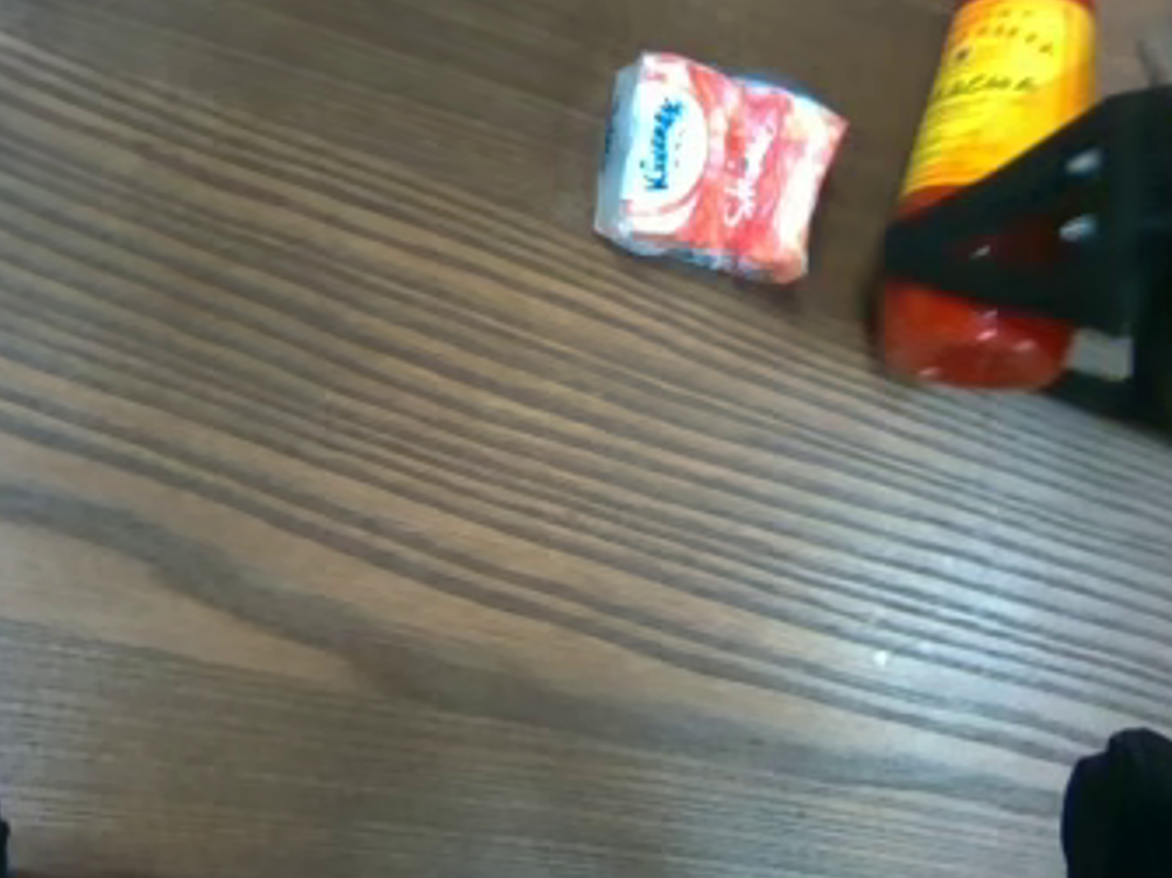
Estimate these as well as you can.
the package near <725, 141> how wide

Approximately 0.066 m.

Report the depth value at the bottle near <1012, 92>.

Its depth is about 0.345 m.

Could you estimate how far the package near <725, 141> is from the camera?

The package near <725, 141> sits about 0.335 m away.

